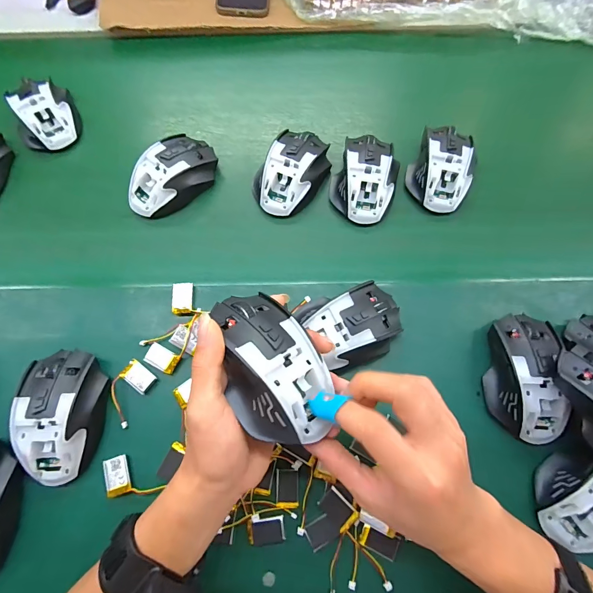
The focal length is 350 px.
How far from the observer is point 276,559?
0.30 meters

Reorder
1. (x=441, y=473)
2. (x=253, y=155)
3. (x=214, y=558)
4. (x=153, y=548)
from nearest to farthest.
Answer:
(x=441, y=473) → (x=153, y=548) → (x=214, y=558) → (x=253, y=155)

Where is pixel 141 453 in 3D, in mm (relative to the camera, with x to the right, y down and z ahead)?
(-145, 147, 325)

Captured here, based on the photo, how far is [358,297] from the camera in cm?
33.5

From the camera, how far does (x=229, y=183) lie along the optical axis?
1.418ft

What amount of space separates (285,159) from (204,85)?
0.22 m

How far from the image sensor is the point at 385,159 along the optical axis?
15.56 inches

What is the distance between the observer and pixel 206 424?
20.9cm

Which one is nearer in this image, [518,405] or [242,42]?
[518,405]

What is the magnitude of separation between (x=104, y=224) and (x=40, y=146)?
0.15 meters

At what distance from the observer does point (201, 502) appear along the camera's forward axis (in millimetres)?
225

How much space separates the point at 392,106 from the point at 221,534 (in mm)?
656

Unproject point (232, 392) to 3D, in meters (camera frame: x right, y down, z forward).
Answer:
(-0.043, 0.065, 0.235)

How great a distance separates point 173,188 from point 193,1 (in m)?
0.34

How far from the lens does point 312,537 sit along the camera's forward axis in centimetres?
30.0

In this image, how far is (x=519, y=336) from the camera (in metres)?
0.33

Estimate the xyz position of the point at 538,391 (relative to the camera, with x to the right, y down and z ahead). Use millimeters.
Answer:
(217, 85, 311)

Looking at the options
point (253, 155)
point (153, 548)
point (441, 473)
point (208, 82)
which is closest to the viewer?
point (441, 473)

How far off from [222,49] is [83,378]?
1.645 feet

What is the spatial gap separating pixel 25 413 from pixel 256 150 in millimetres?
372

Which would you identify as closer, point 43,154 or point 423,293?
point 423,293

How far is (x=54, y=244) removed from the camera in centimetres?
40.4

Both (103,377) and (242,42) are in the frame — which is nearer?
(103,377)
